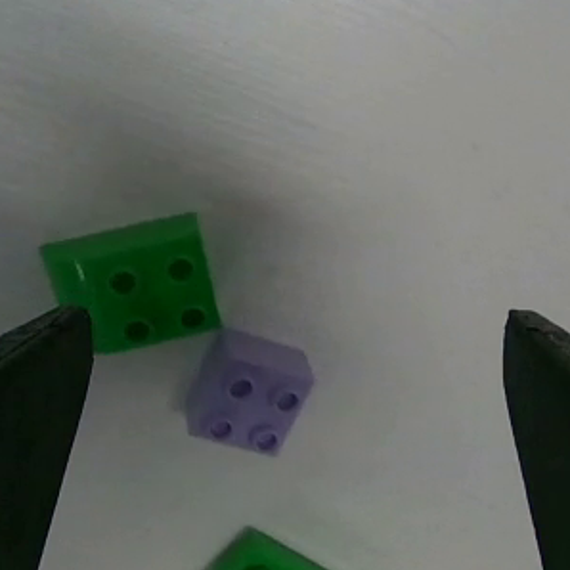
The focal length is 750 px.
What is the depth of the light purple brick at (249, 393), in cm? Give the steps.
Actual size ≈ 3.5 cm
Opposite edges: (233, 445), (266, 339)
Size in pixels = √((266 - 233)² + (445 - 339)²) = 111 px
Depth = focal length · actual size / size in pixels = 750 · 3.5 / 111 = 23.6 cm
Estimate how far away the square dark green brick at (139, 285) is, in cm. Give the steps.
Actual size ≈ 4.6 cm
Opposite edges: (60, 303), (207, 270)
Size in pixels = √((207 - 60)² + (303 - 270)²) = 151 px
Depth = focal length · actual size / size in pixels = 750 · 4.6 / 151 = 22.8 cm
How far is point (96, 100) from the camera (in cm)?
21.2
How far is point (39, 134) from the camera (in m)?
0.21
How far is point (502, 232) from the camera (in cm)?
25.8
